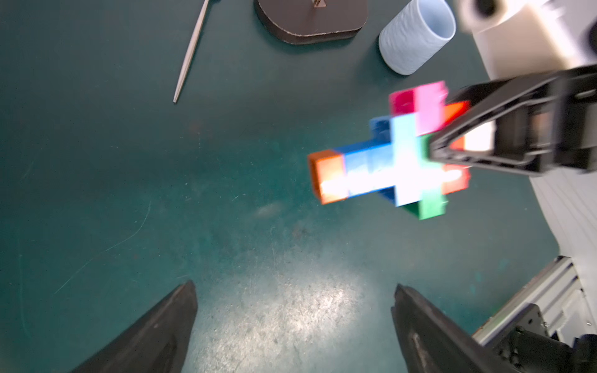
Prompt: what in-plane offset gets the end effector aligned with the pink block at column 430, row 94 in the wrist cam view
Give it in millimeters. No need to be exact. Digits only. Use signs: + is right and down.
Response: (86, -75)

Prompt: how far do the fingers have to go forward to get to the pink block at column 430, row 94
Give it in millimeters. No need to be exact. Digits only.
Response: 81

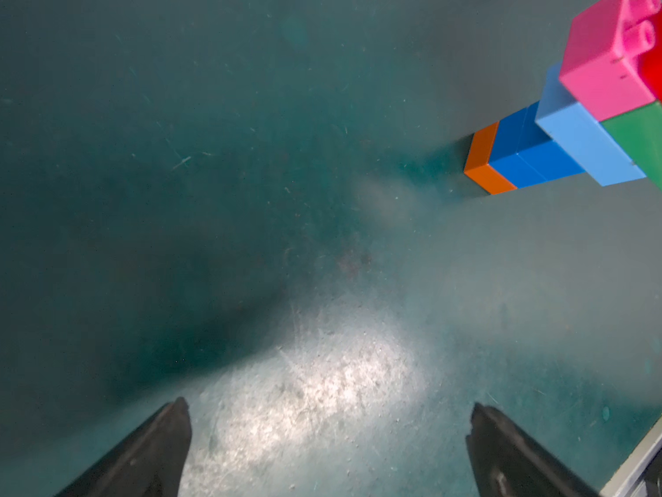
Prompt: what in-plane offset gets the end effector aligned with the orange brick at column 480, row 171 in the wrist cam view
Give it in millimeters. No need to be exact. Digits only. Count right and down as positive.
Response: (97, -48)

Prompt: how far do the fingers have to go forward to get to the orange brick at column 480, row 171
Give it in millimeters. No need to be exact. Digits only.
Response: 133

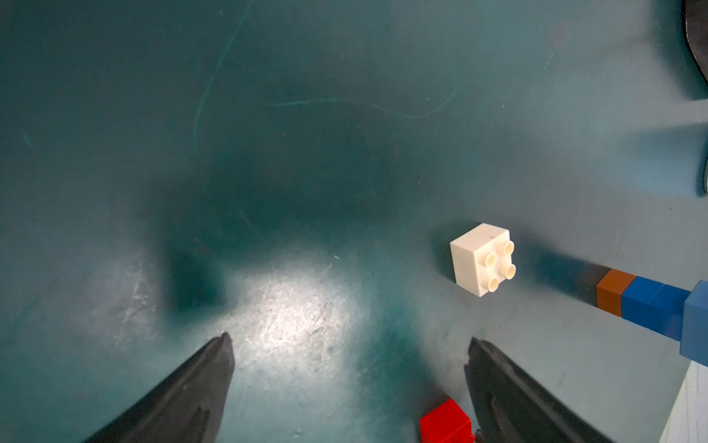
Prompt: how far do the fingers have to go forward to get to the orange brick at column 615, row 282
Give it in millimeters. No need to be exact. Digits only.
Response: 135

